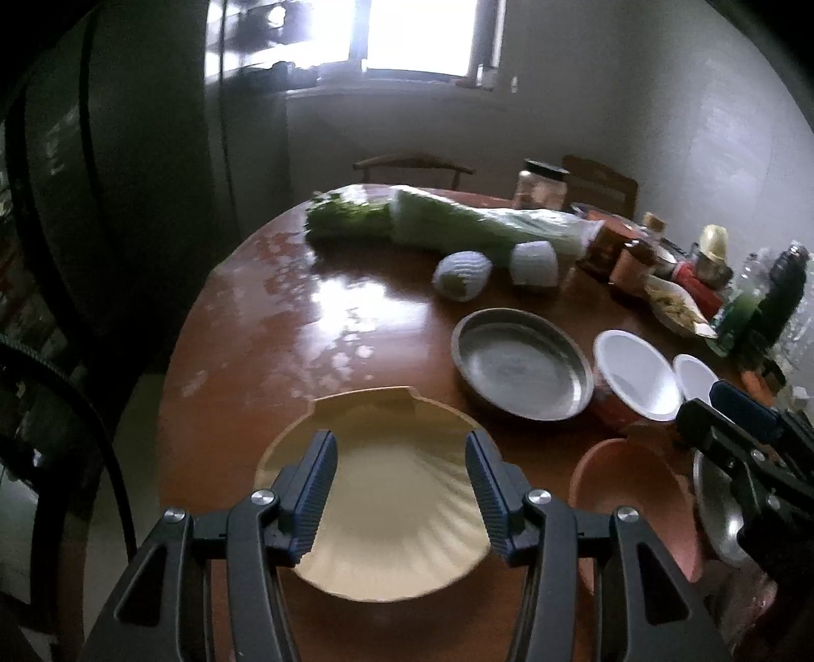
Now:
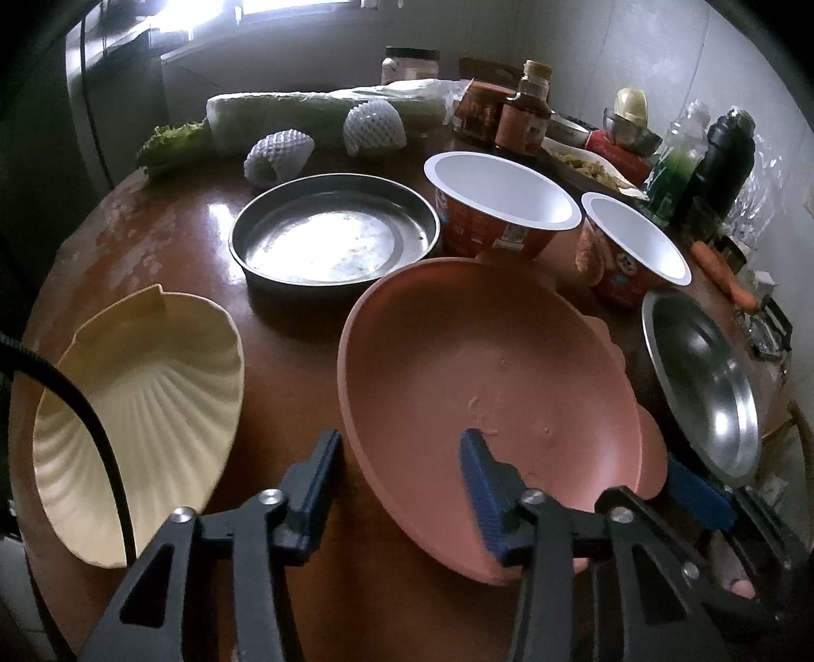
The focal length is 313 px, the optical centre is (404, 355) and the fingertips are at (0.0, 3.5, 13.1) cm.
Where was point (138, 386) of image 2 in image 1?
[384, 462]
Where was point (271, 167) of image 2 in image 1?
[465, 287]
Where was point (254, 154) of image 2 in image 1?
[448, 269]
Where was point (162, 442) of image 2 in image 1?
[419, 514]
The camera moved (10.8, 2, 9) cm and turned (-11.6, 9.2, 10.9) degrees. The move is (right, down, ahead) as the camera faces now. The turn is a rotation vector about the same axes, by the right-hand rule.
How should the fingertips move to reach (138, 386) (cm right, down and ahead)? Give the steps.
Same point in image 1: (384, 462)
Lens distortion: too large to triangulate
Depth by eye ≈ 12.4 cm
Right of the camera ≈ -14.6 cm
Down from the camera ≈ 1.7 cm
From the fingertips = (right, down, depth) - fingertips = (-14.6, 1.7, 12.4) - (0.0, 3.5, 13.1) = (-14.6, -1.8, -0.7) cm
Between the fingers? no
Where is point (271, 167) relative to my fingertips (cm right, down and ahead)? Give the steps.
Same point in image 1: (465, 287)
Lens distortion: too large to triangulate
Depth by eye ≈ 21.7 cm
Right of the camera ≈ -11.5 cm
Down from the camera ≈ -16.3 cm
From the fingertips = (right, down, depth) - fingertips = (-11.5, -16.3, 21.7) - (0.0, 3.5, 13.1) = (-11.5, -19.8, 8.6) cm
Between the fingers? no
